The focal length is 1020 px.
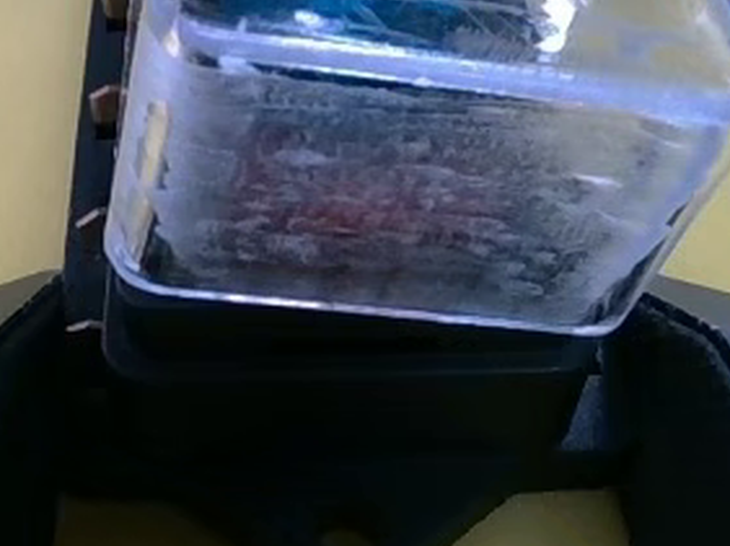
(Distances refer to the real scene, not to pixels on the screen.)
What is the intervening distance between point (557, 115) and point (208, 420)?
0.035 metres

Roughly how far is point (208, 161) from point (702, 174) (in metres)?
0.031

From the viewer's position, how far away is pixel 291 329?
7.4 cm

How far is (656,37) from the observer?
6.6 cm

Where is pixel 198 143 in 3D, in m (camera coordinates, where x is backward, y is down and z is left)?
(-0.061, -0.008, 0.010)

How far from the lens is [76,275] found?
0.282 feet

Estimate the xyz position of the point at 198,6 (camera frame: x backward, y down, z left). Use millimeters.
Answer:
(-59, -16, 10)

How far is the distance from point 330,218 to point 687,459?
0.034 m

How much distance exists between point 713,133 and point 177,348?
3.9 cm

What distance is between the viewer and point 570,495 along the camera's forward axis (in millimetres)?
97

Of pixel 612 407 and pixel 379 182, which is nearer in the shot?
pixel 379 182

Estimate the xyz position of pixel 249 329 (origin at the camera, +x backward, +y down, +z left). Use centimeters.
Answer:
(-7.4, 0.4, 0.9)

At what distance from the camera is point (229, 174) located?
63mm

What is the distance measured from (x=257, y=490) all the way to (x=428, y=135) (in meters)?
0.034

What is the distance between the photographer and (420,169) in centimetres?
6.4

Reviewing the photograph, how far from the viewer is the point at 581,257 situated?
0.234ft

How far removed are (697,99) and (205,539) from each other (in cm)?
5.6

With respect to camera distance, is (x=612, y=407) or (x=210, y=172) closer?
(x=210, y=172)

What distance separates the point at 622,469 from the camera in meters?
0.089

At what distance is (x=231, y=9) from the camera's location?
0.059 metres
